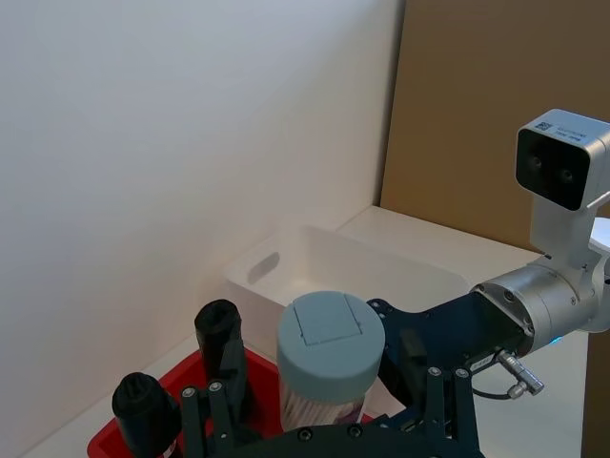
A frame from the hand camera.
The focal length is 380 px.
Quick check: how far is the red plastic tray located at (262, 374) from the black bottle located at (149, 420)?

16 centimetres

